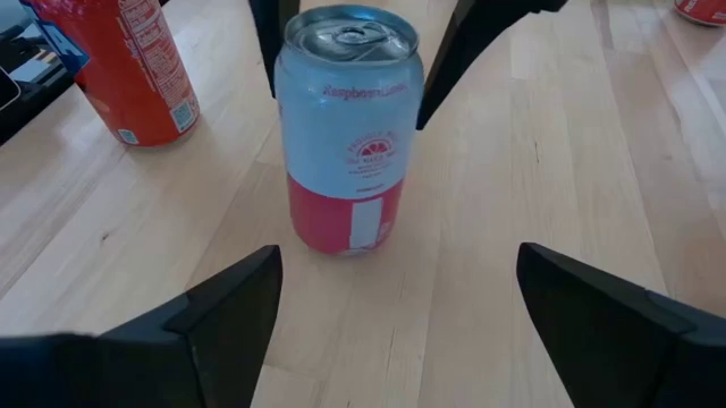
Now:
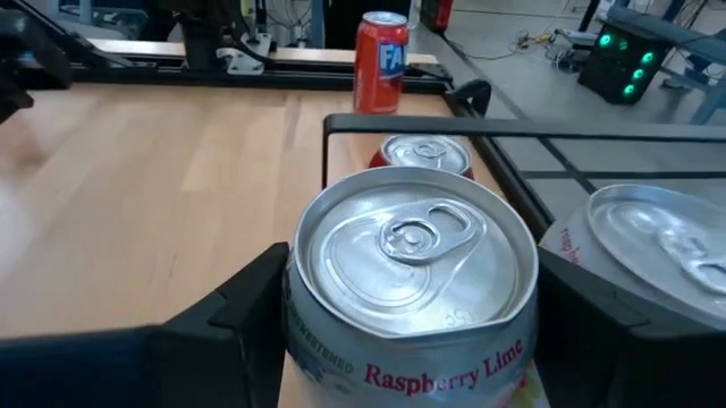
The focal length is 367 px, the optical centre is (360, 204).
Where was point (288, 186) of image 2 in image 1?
[625, 92]
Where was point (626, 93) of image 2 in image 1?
out of view
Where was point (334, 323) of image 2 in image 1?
moved
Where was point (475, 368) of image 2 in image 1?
moved
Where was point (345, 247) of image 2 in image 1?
moved
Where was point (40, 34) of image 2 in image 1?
out of view
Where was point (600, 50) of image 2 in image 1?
out of view
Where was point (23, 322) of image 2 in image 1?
[426, 174]
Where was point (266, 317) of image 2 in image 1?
on the gripper
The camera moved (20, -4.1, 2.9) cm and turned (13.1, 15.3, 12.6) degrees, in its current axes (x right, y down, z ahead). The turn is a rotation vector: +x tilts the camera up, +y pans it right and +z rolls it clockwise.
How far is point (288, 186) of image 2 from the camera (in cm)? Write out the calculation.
In image 1: (625, 92)
Lens distortion: small
Corrected for the turn = (625, 92) rotated by (-13.1, -15.3, -12.6) degrees = (473, 152)
Parallax in x = 473 - 288 = 185 px
Pixels from centre = 473 - 360 = 113 px
Depth = (focal length * move right - pixels from centre * move ahead) / parallax = (367 * 20 - 113 * 2.9) / 185 = (7340 - 327.7) / 185 = 7012.3 / 185 = 37.9 cm
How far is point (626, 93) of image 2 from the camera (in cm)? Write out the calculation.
In image 1: out of view, so can't triangulate
Depth ~ 278.0 cm
